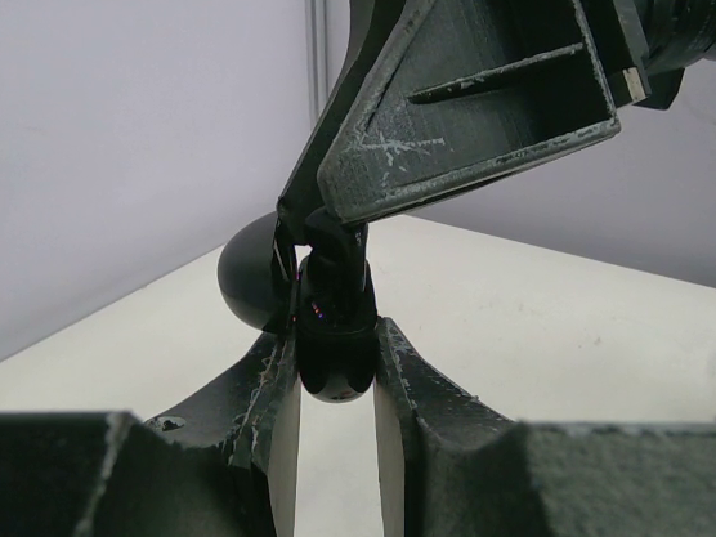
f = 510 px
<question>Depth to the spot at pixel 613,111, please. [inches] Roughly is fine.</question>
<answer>5 inches</answer>
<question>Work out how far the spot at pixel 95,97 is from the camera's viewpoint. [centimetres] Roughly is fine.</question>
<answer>57 centimetres</answer>
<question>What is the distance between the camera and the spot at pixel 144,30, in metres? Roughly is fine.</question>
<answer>0.60 metres</answer>
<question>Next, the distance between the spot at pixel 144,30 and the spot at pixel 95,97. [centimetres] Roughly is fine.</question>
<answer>11 centimetres</answer>
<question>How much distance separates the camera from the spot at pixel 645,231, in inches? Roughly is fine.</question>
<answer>28 inches</answer>
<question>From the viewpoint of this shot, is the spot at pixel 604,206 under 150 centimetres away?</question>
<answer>yep</answer>
